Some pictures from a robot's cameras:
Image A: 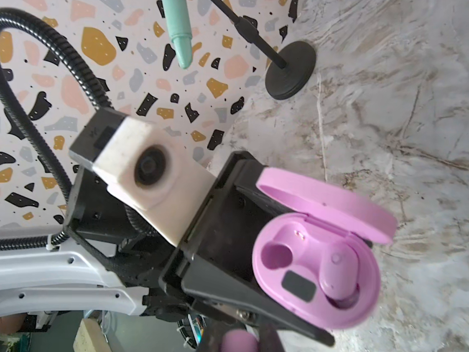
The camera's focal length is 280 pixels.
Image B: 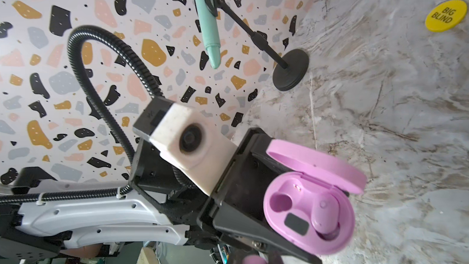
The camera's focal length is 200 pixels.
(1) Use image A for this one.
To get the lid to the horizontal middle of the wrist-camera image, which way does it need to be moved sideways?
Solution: Left.
